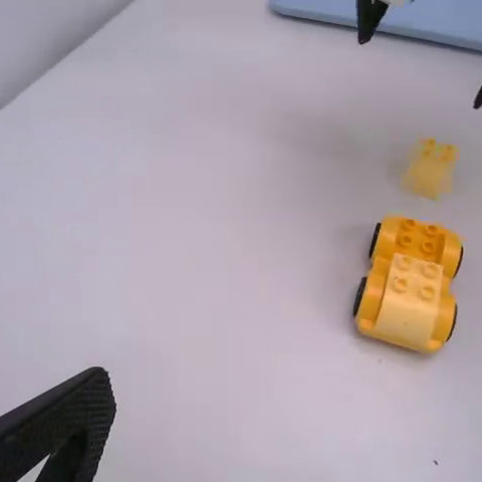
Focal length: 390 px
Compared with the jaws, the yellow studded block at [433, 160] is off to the right.
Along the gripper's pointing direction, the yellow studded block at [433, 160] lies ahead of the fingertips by 25.3 cm.
